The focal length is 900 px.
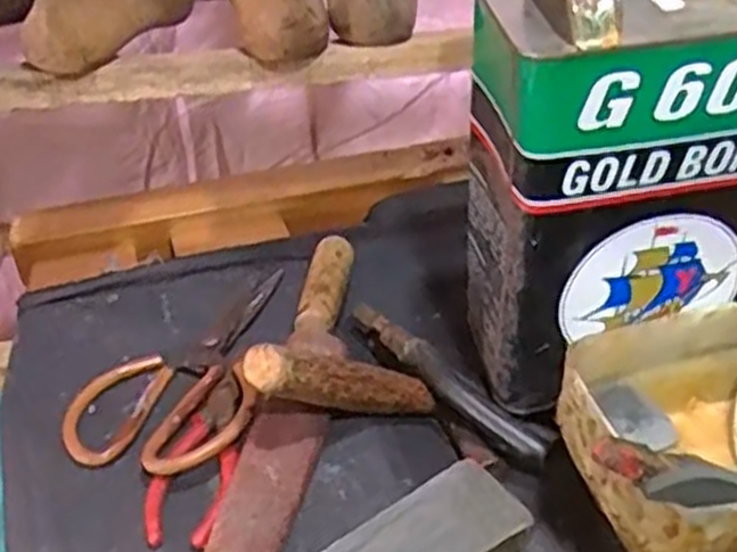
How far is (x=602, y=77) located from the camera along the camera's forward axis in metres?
0.410

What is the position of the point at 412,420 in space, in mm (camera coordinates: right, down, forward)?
(28, 93, 578)

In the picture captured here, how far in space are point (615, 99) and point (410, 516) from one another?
224mm

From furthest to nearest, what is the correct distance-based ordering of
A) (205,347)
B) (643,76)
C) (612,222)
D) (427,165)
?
(427,165), (205,347), (612,222), (643,76)

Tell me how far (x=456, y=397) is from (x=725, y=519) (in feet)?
0.614

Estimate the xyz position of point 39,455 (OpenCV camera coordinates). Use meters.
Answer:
(-0.190, 0.104, 0.515)

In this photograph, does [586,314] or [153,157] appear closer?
[586,314]

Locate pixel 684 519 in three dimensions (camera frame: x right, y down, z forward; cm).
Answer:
(14.2, 11.0, 41.1)

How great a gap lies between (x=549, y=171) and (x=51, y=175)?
0.787 metres

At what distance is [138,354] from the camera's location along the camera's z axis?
1.910ft

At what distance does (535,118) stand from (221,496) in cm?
25.4

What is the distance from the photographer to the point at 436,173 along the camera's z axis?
2.415 ft

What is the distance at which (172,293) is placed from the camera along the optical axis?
635 millimetres

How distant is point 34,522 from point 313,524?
150 mm

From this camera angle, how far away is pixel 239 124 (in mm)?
1057

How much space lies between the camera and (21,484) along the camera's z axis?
502 mm

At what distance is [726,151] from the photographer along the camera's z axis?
446 millimetres

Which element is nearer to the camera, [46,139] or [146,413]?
[146,413]

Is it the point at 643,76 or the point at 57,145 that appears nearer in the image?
the point at 643,76

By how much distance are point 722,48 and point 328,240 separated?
0.976ft

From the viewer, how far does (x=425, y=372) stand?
1.922 feet

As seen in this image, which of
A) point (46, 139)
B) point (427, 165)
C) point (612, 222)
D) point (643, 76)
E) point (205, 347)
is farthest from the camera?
point (46, 139)

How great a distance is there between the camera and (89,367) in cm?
57.3
